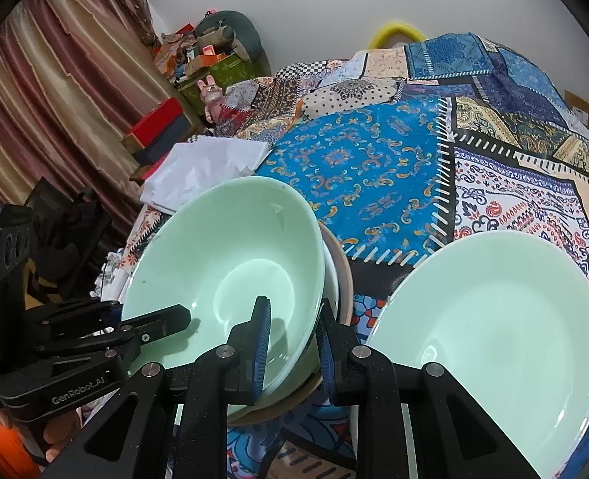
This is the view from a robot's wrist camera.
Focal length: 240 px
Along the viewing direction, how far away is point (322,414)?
Close to 12.5cm.
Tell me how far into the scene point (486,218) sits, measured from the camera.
Somewhere near 14.7cm.
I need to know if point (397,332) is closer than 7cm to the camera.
No
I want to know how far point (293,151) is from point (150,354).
Looks like 27.6cm.
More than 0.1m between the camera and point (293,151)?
Yes
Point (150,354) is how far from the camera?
I'd say 12.7cm.
